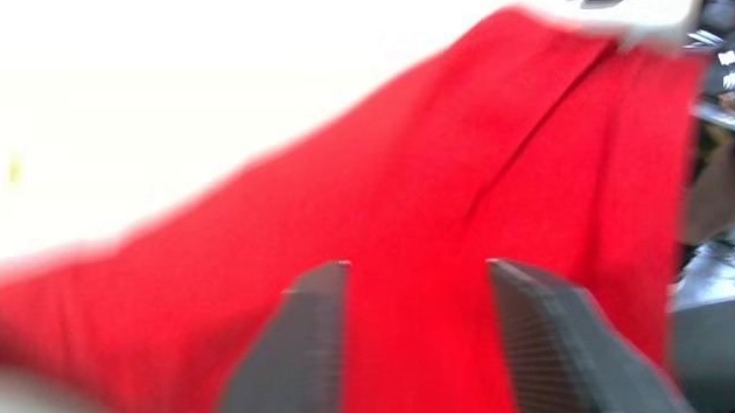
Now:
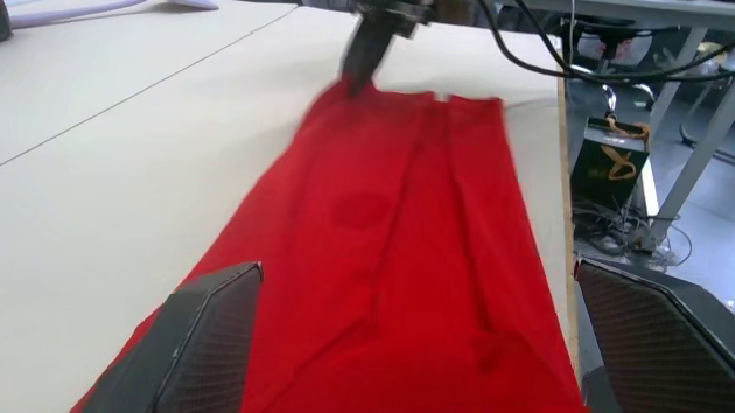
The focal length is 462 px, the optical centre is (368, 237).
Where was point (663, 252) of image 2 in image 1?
out of view
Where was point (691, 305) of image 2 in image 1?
on the gripper
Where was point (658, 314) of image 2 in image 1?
on the gripper
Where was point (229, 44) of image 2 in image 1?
out of view
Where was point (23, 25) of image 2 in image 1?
out of view
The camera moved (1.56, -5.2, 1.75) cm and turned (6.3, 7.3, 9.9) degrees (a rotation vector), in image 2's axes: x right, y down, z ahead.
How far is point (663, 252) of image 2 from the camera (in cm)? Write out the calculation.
Match in image 1: out of view, so can't triangulate
Depth ≈ 122.1 cm
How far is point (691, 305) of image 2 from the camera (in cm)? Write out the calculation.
Match in image 1: it moves with the camera, so can't triangulate
Depth ≈ 6.9 cm
